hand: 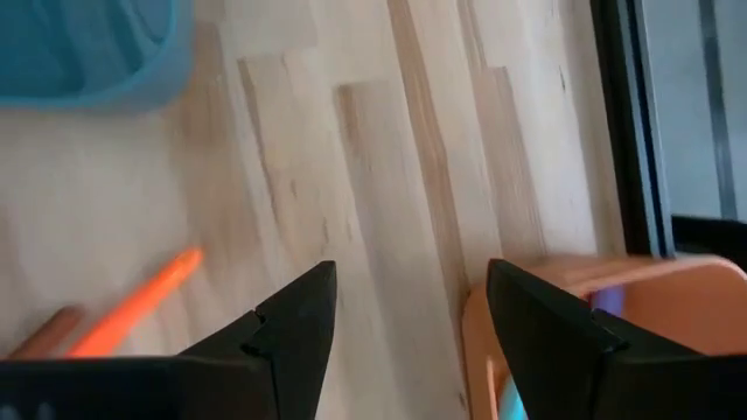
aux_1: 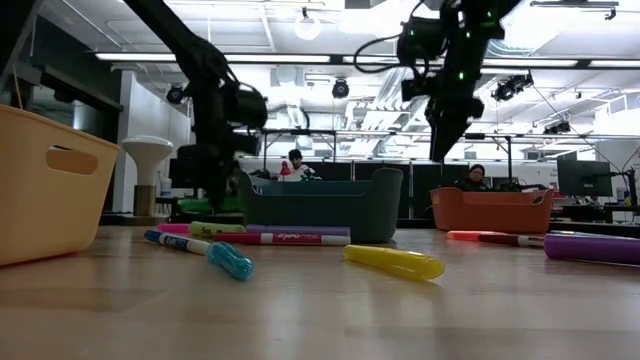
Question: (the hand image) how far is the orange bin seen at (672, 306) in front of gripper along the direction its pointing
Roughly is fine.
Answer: 10 cm.

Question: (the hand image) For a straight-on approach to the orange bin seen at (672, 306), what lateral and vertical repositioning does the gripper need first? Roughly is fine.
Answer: 17 cm right, 8 cm down.

